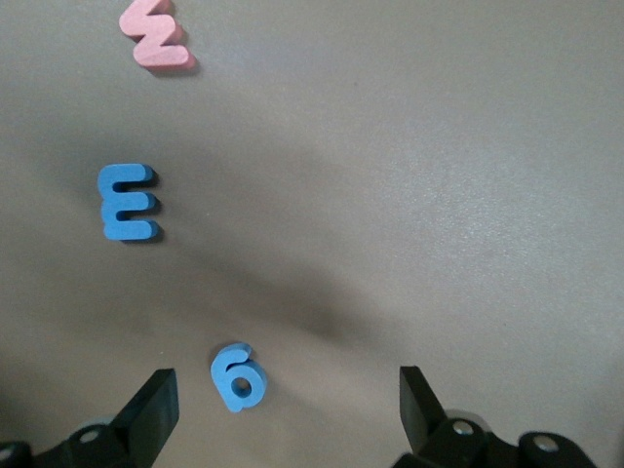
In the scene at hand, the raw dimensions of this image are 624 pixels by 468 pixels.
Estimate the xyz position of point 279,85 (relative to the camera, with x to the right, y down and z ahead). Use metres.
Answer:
(-0.016, -0.071, 0.177)

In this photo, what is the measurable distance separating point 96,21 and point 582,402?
30.9 centimetres

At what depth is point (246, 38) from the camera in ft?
0.57

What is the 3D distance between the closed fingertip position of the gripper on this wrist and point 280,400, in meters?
0.05

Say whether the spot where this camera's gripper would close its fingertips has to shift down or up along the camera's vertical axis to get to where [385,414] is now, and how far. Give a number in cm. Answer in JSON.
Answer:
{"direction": "down", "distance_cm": 3.6}

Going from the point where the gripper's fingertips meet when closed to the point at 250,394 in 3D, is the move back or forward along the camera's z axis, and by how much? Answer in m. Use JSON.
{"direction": "forward", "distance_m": 0.031}

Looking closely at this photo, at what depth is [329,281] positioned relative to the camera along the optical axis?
0.626 feet

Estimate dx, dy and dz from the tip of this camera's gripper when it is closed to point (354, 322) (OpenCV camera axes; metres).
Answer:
(0.031, -0.015, 0.030)

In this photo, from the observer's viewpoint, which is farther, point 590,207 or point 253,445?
point 253,445

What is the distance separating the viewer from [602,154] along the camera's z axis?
0.18 m

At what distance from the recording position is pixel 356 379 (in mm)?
198

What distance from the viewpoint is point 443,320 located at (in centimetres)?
19.3

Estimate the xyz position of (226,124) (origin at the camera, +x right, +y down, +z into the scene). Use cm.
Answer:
(-4.2, -5.3, 18.0)

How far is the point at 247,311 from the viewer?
194 millimetres

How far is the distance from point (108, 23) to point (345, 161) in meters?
0.13

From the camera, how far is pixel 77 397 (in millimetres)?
204

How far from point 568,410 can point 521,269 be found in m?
0.08

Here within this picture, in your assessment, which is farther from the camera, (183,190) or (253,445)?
(253,445)

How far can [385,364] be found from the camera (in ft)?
0.65

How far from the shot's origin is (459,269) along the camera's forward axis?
7.42 inches

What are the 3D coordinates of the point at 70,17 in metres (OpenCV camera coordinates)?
(-0.114, -0.102, 0.175)

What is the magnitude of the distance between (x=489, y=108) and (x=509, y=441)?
17.4 centimetres

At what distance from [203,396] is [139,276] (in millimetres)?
73

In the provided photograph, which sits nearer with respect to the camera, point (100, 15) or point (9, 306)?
point (100, 15)

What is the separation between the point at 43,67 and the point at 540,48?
234 millimetres
